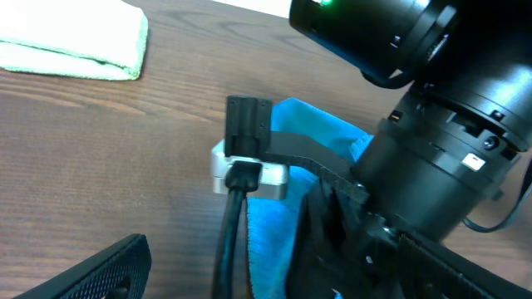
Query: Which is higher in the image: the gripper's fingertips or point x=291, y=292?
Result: the gripper's fingertips
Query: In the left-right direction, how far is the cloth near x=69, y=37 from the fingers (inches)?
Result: 8.5 in to the left
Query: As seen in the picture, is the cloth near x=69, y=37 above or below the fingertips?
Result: above
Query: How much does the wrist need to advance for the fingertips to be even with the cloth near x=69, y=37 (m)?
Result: about 0.242 m
